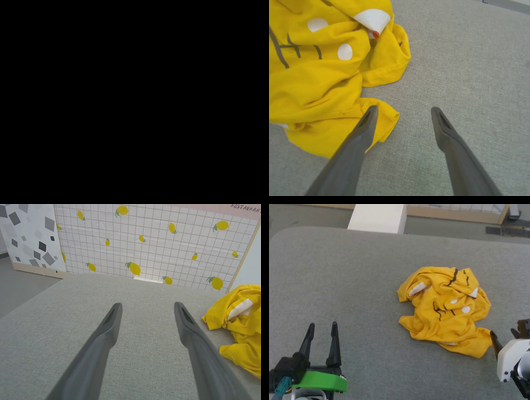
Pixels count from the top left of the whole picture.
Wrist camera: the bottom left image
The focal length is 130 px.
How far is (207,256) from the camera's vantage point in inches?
30.62

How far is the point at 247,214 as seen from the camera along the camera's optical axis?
0.611 metres

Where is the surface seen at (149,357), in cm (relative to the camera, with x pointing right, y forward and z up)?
(3.0, 21.0, -8.8)

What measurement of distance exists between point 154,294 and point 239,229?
0.726 m

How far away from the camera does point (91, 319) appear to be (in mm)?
277

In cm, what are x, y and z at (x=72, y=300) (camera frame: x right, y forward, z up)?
(-14.1, 33.4, 0.5)

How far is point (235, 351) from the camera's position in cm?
19.0

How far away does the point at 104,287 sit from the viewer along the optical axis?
15.26 inches

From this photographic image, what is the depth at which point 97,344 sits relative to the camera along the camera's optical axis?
0.073 m

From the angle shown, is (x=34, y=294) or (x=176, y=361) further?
(x=34, y=294)

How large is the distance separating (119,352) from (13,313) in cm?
25.5

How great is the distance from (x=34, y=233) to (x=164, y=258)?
0.955m

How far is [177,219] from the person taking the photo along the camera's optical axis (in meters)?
0.714

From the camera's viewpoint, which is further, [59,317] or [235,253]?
[235,253]

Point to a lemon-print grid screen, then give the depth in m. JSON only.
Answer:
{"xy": [154, 242], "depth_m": 0.816}

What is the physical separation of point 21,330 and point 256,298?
17.01 inches

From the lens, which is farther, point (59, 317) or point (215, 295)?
point (215, 295)

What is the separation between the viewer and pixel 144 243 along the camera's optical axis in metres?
0.834
